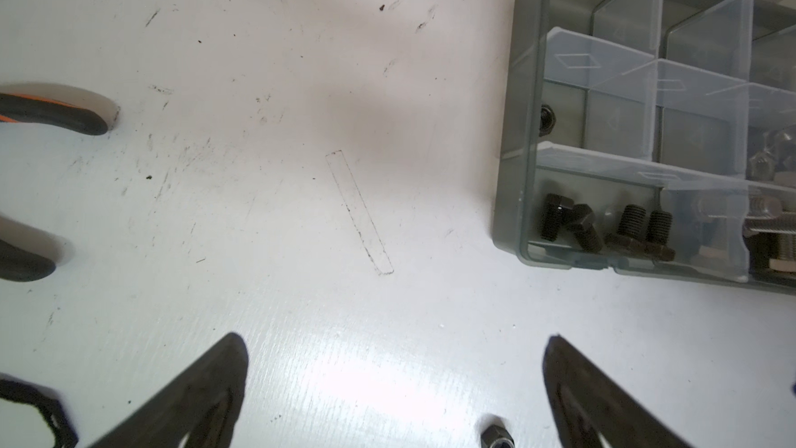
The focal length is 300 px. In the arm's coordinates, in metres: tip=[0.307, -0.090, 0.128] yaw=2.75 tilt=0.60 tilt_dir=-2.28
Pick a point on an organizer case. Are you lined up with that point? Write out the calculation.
Organizer case: pixel (519, 138)
Spot straight below the gripper: (360, 277)
Gap right in the image ≈ 0.100 m
Gap up in the image ≈ 0.088 m
Image right, in the arm's axes = (cos(yaw), sin(yaw)) = (cos(2.75), sin(2.75)) = (-0.924, 0.382)
Image up, in the arm's axes = (-sin(yaw), cos(yaw)) = (-0.382, -0.924)
Move = gap right × image right + gap up × image up = 0.100 × (-0.924, 0.382) + 0.088 × (-0.382, -0.924) = (-0.126, -0.043) m
New position = tip + move = (0.307, -0.090) + (-0.126, -0.043) = (0.181, -0.133) m
Length of the move = √((-0.126)² + (-0.043)²) = 0.133 m
Lined up (within 0.02 m)? 0.133 ≥ 0.02, so no
